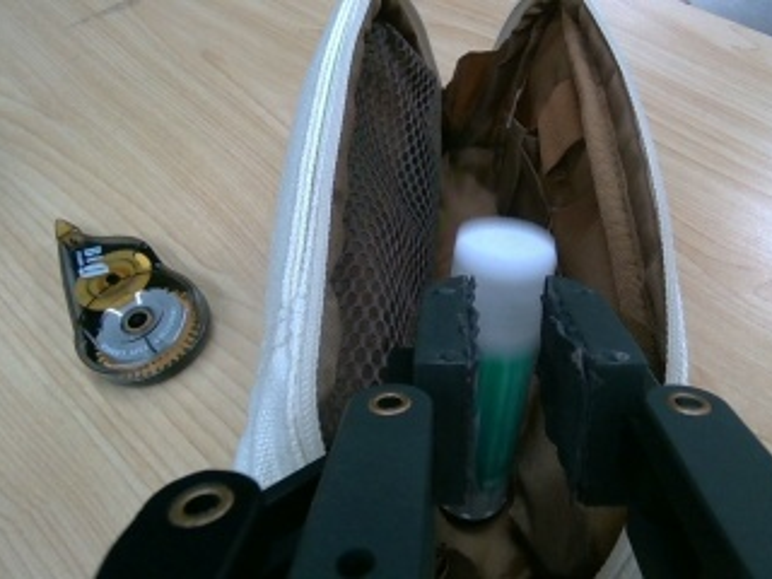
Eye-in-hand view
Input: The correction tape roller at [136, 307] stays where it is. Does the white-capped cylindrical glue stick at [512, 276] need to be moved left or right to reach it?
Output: left
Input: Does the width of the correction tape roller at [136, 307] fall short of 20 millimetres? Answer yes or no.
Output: no
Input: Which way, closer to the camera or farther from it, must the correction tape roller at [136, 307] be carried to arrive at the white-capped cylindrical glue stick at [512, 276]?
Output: closer
